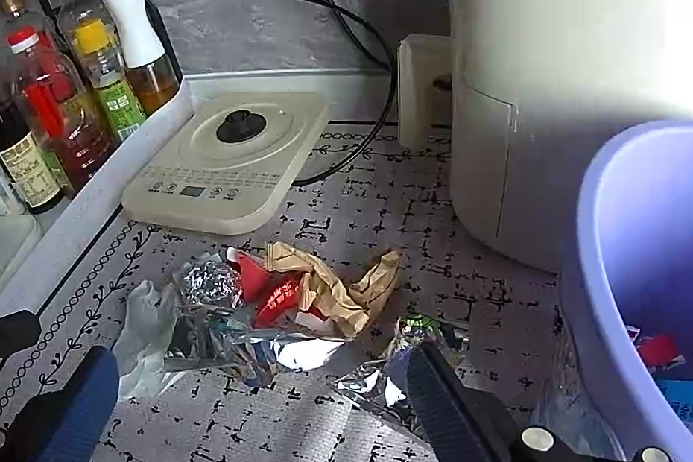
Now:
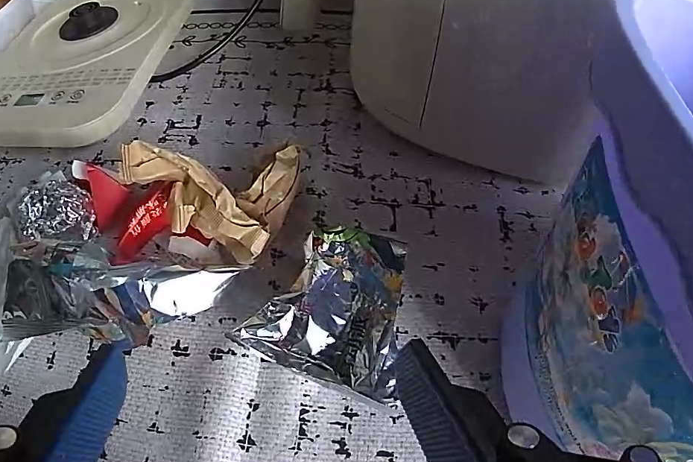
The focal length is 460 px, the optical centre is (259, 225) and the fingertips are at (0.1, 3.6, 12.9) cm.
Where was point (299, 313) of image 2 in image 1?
[381, 375]
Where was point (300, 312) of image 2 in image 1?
[382, 374]
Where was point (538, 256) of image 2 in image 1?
[555, 345]
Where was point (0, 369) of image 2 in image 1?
[154, 393]
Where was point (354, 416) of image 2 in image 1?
[412, 455]
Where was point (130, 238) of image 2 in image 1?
[268, 311]
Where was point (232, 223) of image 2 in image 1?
[342, 307]
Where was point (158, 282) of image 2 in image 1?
[284, 344]
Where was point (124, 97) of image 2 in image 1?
[270, 199]
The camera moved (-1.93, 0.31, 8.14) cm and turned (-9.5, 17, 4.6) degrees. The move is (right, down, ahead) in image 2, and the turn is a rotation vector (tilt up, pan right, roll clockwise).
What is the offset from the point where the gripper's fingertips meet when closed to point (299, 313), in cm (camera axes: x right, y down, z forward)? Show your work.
Match in image 1: (381, 375)
Lens distortion: too large to triangulate
Depth ≈ 19.1 cm
Right of the camera = (x - centre x) × depth / focal length = (299 - 259) × 19.1 / 460 = 1.7 cm
Down from the camera = (y - centre y) × depth / focal length = (313 - 225) × 19.1 / 460 = 3.7 cm
Offset = (right, down, depth) - fingertips = (1.7, 3.7, 19.1) - (0.1, 3.6, 12.9) = (1.6, 0.1, 6.2) cm
Between the fingers? no
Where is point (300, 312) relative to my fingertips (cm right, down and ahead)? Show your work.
Match in image 1: (382, 374)
Lens distortion: too large to triangulate
Depth ≈ 19.1 cm
Right of the camera = (x - centre x) × depth / focal length = (300 - 259) × 19.1 / 460 = 1.7 cm
Down from the camera = (y - centre y) × depth / focal length = (312 - 225) × 19.1 / 460 = 3.6 cm
Offset = (right, down, depth) - fingertips = (1.7, 3.6, 19.1) - (0.1, 3.6, 12.9) = (1.6, 0.0, 6.2) cm
Between the fingers? no
